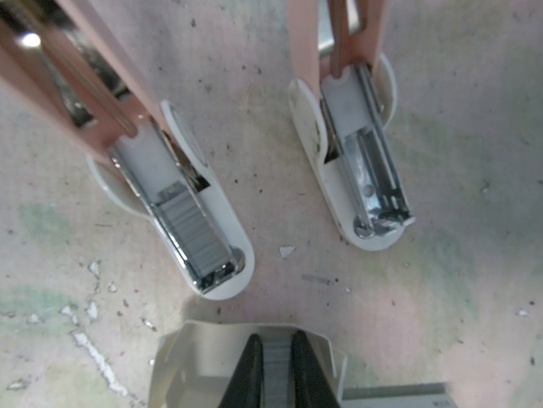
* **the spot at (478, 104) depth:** 9.9 centimetres
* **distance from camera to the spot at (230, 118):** 9.3 centimetres
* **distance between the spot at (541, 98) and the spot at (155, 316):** 18.7 centimetres
